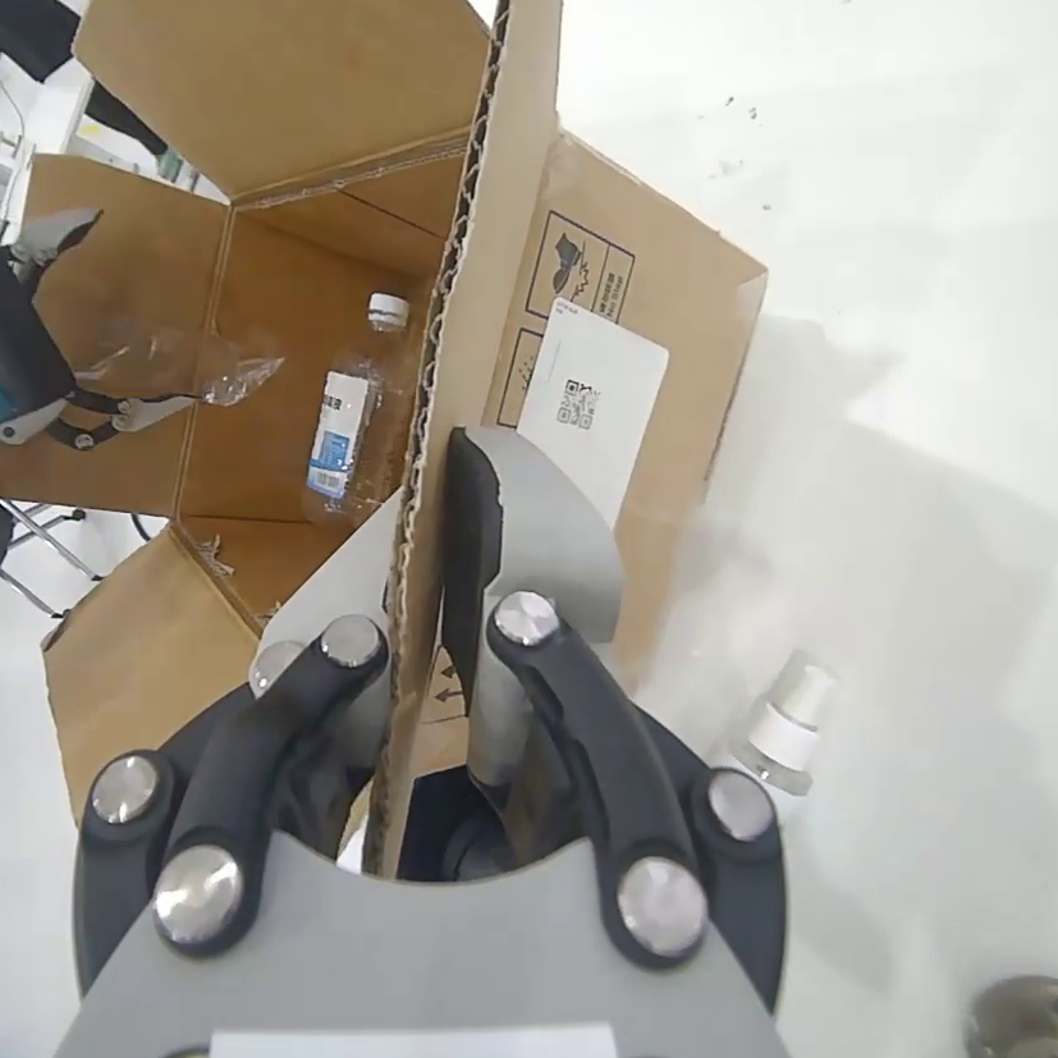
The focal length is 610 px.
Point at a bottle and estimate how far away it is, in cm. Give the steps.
Pixel: (356, 462)
Endpoints: (344, 519), (389, 295)
Span in pixels = √((389 − 344)² + (519 − 295)²) = 228 px
Actual span ≈ 17.1 cm
Depth = focal length × actual span / span in pixels = 610 × 17.1 / 228 = 45.8 cm
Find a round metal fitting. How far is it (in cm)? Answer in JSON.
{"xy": [1049, 1053], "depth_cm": 18.8}
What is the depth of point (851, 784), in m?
0.27
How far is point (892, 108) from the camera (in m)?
0.29
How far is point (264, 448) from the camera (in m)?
0.47
